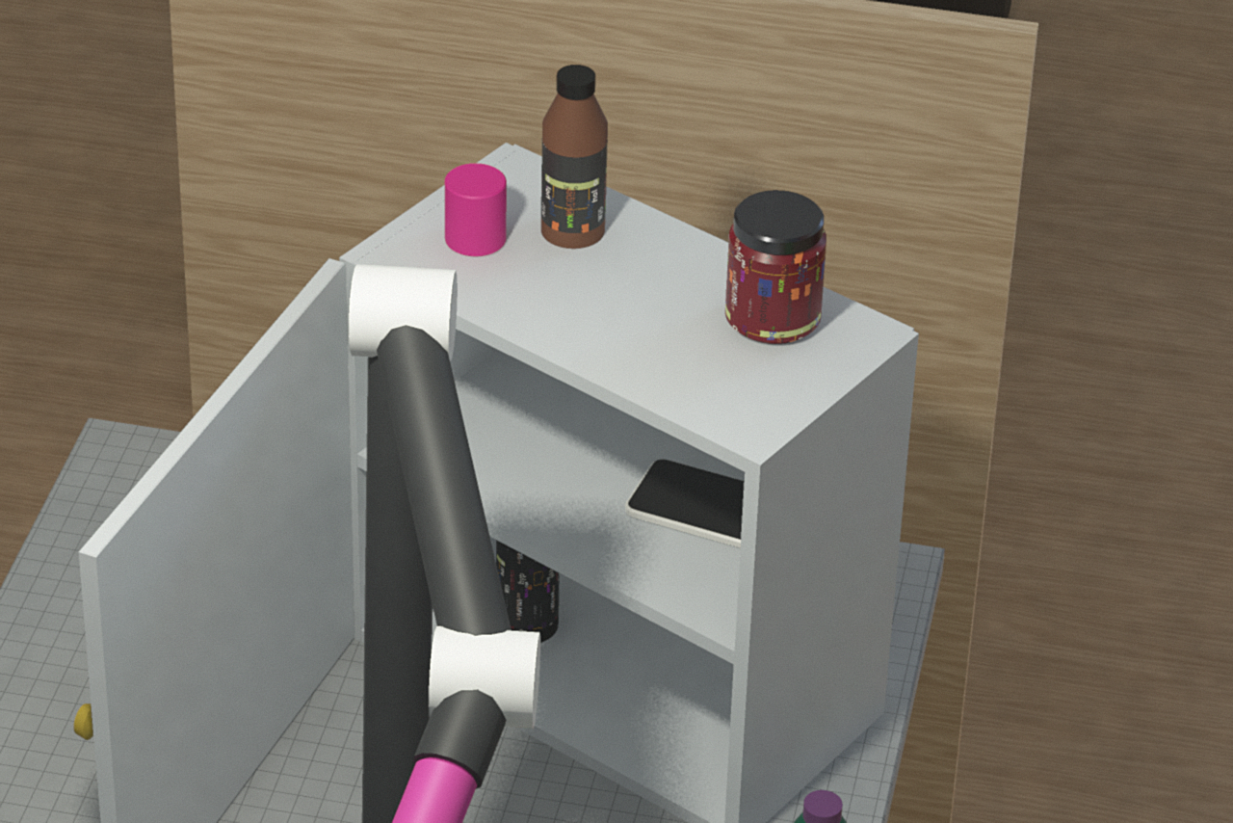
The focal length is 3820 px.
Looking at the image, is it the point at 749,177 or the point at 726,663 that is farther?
the point at 749,177

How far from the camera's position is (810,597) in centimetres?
294.3

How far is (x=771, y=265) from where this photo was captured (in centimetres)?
284.3

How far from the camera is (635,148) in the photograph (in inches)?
138.72

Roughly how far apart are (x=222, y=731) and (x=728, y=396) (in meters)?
0.493

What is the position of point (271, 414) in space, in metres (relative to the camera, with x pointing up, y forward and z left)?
(-0.003, 2.908, 0.263)

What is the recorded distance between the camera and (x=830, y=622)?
299.2cm

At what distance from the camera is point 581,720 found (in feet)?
10.222

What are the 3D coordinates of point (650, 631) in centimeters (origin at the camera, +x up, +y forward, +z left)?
(-18.5, 320.3, -2.9)

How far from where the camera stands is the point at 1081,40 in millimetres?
5491

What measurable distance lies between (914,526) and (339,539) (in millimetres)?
803

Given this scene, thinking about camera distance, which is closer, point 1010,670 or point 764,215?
point 764,215

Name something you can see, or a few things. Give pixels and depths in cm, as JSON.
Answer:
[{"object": "jar", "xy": [775, 267], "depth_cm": 284.3}, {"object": "bottle", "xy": [574, 162], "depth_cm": 293.5}]

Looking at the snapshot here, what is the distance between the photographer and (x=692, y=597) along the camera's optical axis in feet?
9.680

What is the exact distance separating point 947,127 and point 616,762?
0.713 m

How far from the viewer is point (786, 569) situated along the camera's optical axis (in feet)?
9.470

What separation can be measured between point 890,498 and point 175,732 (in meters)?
0.583

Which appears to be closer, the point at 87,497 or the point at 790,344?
the point at 790,344
